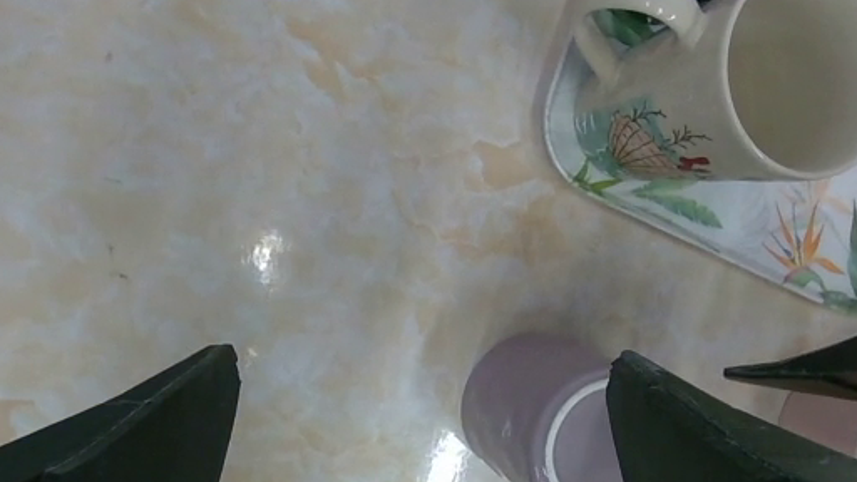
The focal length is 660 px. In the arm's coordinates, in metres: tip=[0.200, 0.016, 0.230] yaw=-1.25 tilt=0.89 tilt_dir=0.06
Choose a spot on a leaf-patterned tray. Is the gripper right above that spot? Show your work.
Leaf-patterned tray: pixel (837, 240)
Going straight down, the gripper lands at: (301, 310)
Gap right in the image ~ 0.375 m
Gap up in the image ~ 0.043 m
Image right, in the arm's axes = (cos(yaw), sin(yaw)) = (cos(-1.25), sin(-1.25)) = (0.315, -0.949)
Image up, in the arm's axes = (-sin(yaw), cos(yaw)) = (0.949, 0.315)
Move = gap right * image right + gap up * image up = 0.375 * (0.315, -0.949) + 0.043 * (0.949, 0.315) = (0.159, -0.342) m
Target = tip + move = (0.200, 0.016) + (0.159, -0.342) = (0.359, -0.326) m
Length of the move = sqrt(0.159**2 + (-0.342)**2) = 0.377 m
Lined up (within 0.02 m)? 0.377 >= 0.02, so no
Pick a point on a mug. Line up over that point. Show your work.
Mug: pixel (767, 86)
Going straight down, the gripper lands at: (301, 310)
Gap right in the image ~ 0.230 m
Gap up in the image ~ 0.118 m
Image right, in the arm's axes = (cos(yaw), sin(yaw)) = (cos(-1.25), sin(-1.25)) = (0.315, -0.949)
Image up, in the arm's axes = (-sin(yaw), cos(yaw)) = (0.949, 0.315)
Move = gap right * image right + gap up * image up = 0.230 * (0.315, -0.949) + 0.118 * (0.949, 0.315) = (0.184, -0.181) m
Target = tip + move = (0.200, 0.016) + (0.184, -0.181) = (0.384, -0.165) m
Length of the move = sqrt(0.184**2 + (-0.181)**2) = 0.258 m
Lined up to begin with (within 0.02 m)? 0.258 >= 0.02, so no
